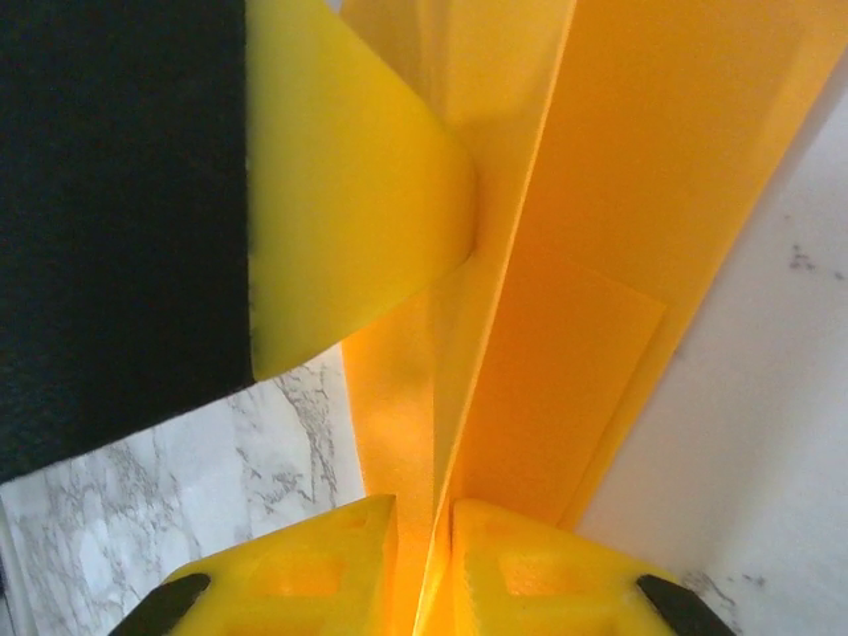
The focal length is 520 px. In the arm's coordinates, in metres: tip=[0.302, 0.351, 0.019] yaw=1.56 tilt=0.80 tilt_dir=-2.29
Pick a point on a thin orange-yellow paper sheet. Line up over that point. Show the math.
Thin orange-yellow paper sheet: pixel (501, 387)
Going straight down, the gripper lands at: (440, 517)
Error right in the image: about 0.013 m
Error up in the image: about 0.024 m
Image right, in the arm's axes = (cos(yaw), sin(yaw)) = (cos(1.56), sin(1.56)) = (0.011, 1.000)
Image up, in the arm's axes = (-sin(yaw), cos(yaw)) = (-1.000, 0.011)
Move = error right * image right + error up * image up = 0.013 * (0.011, 1.000) + 0.024 * (-1.000, 0.011) = (-0.024, 0.013) m
Target = tip + move = (0.302, 0.351) + (-0.024, 0.013) = (0.278, 0.364) m
Distance to move = sqrt((-0.024)^2 + 0.013^2) = 0.027 m
Lined up to begin with (within 0.02 m)? 0.027 >= 0.02, so no
